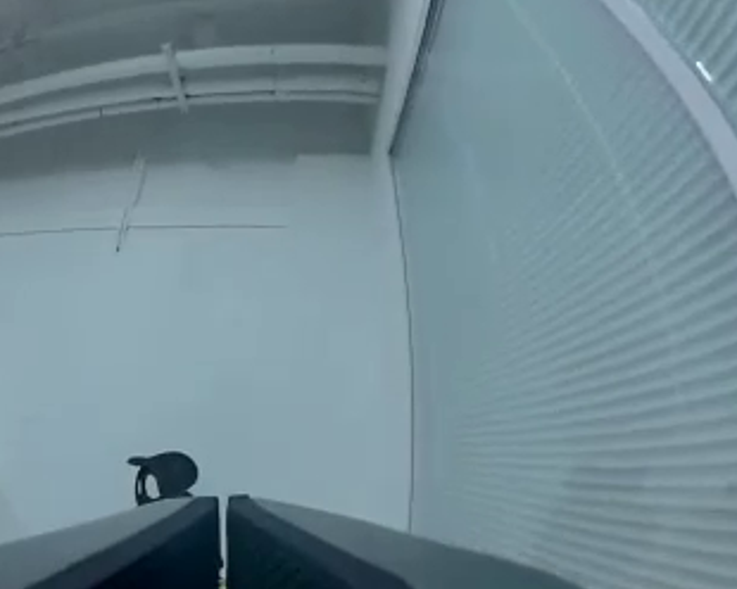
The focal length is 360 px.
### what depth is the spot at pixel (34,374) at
Around 116.9 cm.

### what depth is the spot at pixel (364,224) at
Around 186.1 cm.

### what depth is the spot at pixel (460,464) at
Around 90.8 cm.

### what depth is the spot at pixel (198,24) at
Around 180.6 cm.

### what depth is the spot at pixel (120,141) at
Around 179.4 cm.

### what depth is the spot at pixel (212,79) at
Around 154.5 cm.

